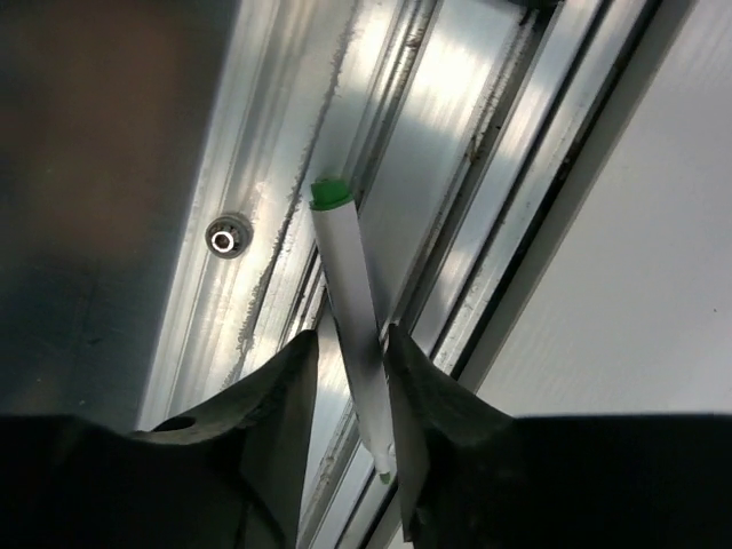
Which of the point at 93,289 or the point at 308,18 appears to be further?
the point at 93,289

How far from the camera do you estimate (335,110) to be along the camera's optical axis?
12.5cm

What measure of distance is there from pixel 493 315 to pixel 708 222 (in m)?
0.073

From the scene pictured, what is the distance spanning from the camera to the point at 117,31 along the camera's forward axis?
0.118 m

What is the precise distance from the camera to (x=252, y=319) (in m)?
0.149

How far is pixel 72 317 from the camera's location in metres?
0.150

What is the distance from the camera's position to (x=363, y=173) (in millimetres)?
132

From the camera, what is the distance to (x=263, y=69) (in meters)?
0.121

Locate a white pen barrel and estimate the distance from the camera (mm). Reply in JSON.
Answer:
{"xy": [357, 332], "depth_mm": 139}

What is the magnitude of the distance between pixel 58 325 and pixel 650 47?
200 millimetres

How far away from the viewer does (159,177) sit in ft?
0.433

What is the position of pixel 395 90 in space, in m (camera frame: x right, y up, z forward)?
(0.007, 0.051, 0.124)

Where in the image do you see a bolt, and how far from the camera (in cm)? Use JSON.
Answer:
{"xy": [225, 239], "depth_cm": 13.8}

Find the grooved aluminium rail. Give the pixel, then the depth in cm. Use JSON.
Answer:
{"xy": [458, 172], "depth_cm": 13.2}

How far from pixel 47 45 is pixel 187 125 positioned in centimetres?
4.0

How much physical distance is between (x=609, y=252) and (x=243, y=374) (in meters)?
0.128

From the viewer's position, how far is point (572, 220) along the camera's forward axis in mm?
140

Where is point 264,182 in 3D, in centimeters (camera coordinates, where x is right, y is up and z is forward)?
(-3.0, 2.8, 13.3)

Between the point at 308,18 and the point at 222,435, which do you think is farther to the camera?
the point at 308,18
